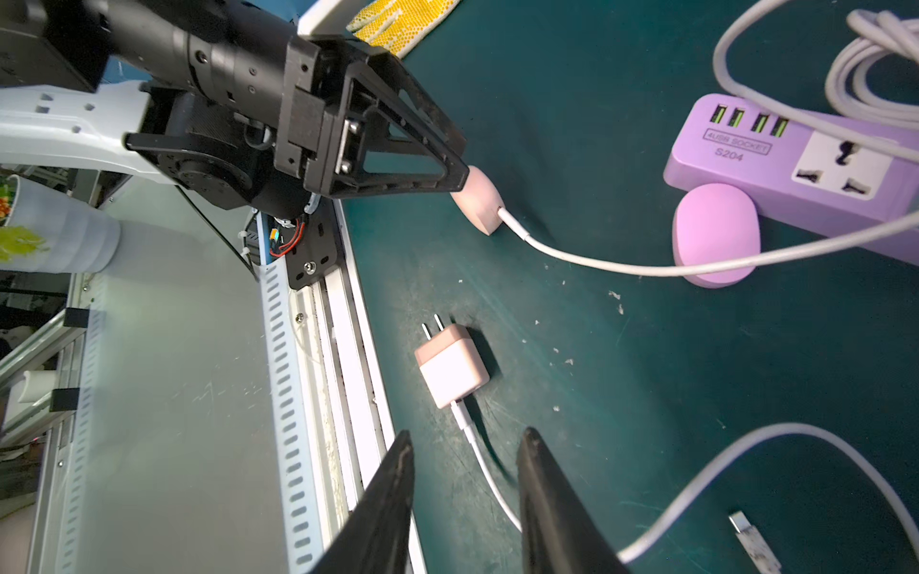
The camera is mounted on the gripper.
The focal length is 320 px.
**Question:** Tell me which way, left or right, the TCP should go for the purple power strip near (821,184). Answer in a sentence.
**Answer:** In this image, the purple power strip near (821,184) sits on the gripper's right.

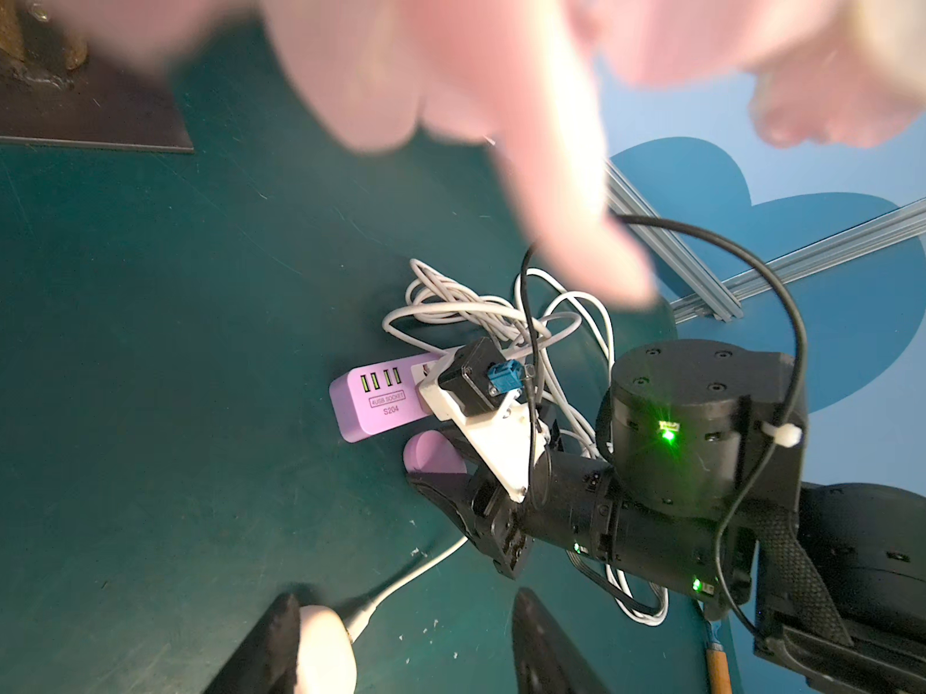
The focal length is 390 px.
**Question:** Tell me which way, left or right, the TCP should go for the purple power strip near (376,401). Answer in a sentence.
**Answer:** In this image, the purple power strip near (376,401) sits on the gripper's left.

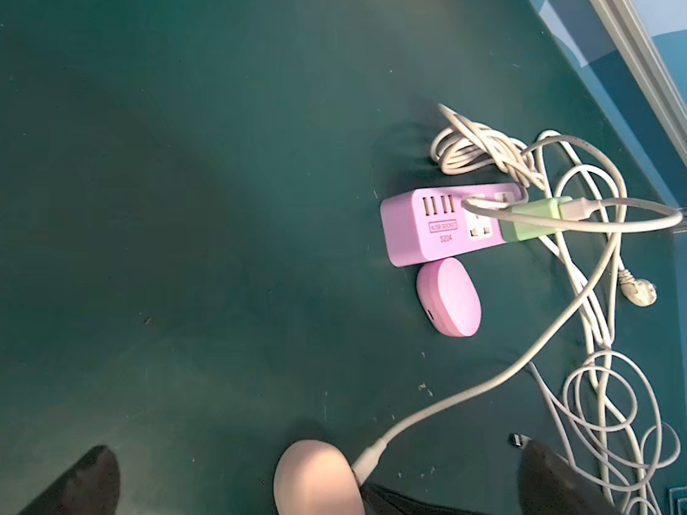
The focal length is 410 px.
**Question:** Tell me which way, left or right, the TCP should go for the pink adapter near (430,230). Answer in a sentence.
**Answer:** In this image, the pink adapter near (430,230) sits on the gripper's right.

